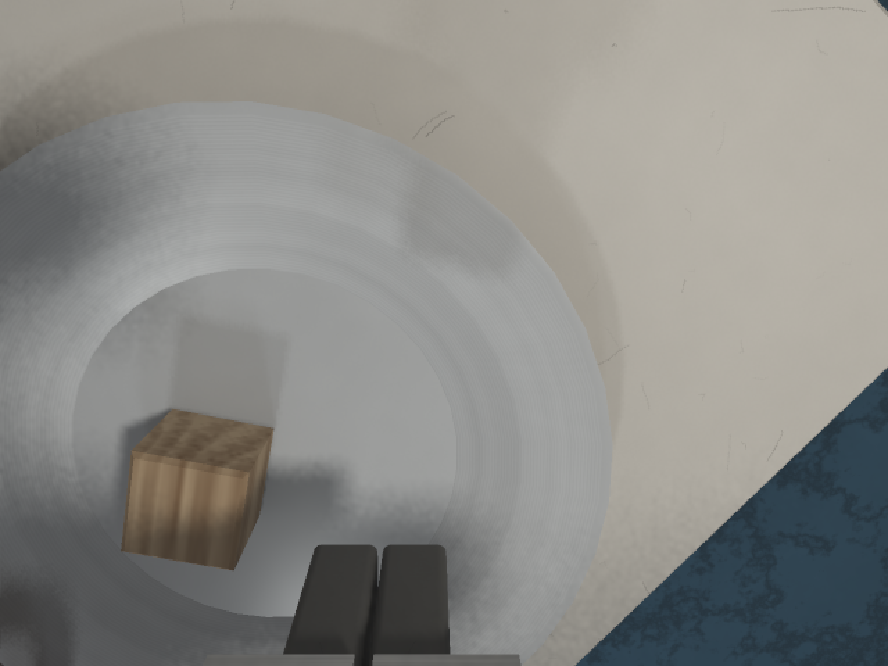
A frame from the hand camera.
Tell me the horizontal and vertical moves to align the end effector with the plate at (299, 337). Measure in cm.

left: 2.9 cm and up: 3.3 cm

Relative move from jaws to pixel (36, 70)? Measure in cm.

left: 9.8 cm, up: 10.9 cm and forward: 7.1 cm

If the gripper moves 3 cm in the direction it points, is it still short of the plate at (299, 337), or not?

yes

The block at (196, 489): how far in front of the fingers, along the direction the hand points? Measure in cm.

3.7 cm

How far does the hand have to reach forward to get level with pixel (562, 472)? Measure in cm.

5.7 cm

